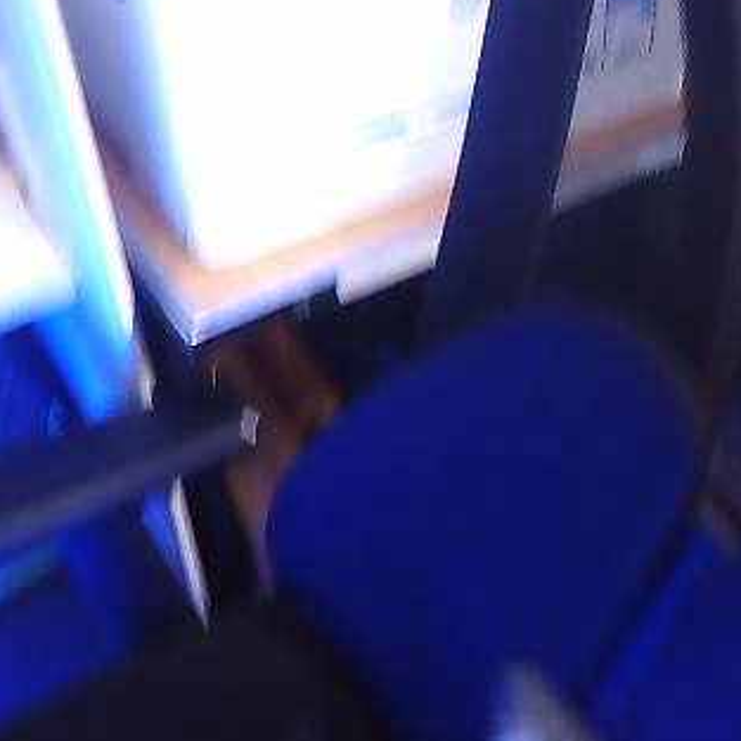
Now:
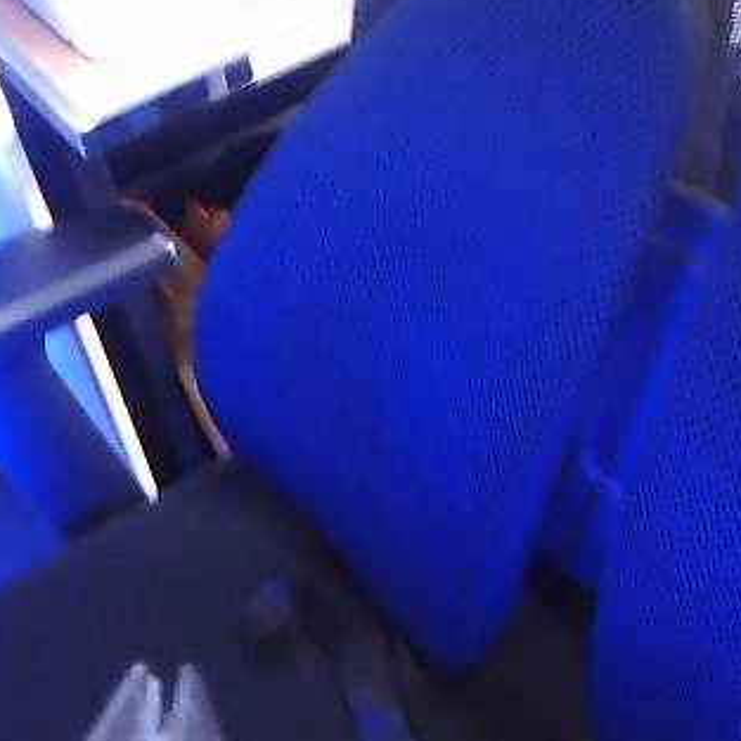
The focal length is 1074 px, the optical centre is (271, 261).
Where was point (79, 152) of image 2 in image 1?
[185, 353]
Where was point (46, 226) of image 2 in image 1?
[149, 395]
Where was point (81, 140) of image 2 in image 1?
[188, 349]
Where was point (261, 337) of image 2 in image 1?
[328, 543]
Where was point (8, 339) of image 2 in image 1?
[117, 512]
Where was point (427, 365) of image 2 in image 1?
[466, 612]
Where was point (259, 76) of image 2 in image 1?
[344, 302]
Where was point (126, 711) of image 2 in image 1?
on the gripper
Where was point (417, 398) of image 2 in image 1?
[455, 633]
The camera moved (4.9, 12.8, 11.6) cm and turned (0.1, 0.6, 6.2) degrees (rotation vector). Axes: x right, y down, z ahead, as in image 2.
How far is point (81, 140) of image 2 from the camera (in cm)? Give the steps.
Same point in image 1: (188, 349)
Lens distortion: small
Corrected for the turn = (188, 349) rotated by (-0.1, -0.6, -6.2) degrees = (187, 360)
Disparity in y = 360 - 140 = 220 px
Pixels from centre = 360 - 261 = 99 px
Depth = (focal length * move down - pixels from centre * move ahead) / disparity = (1074 * 12.8 - 99 * 11.6) / 220 = (13747.2 - 1148.4) / 220 = 12598.8 / 220 = 57.3 cm
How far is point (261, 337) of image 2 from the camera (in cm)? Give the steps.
Same point in image 1: (328, 543)
Lens distortion: small
Corrected for the turn = (328, 543) rotated by (-0.1, -0.6, -6.2) degrees = (347, 538)
Disparity in y = 538 - 337 = 201 px
Pixels from centre = 538 - 261 = 277 px
Depth = (focal length * move down - pixels from centre * move ahead) / disparity = (1074 * 12.8 - 277 * 11.6) / 201 = (13747.2 - 3213.2) / 201 = 10534 / 201 = 52.4 cm
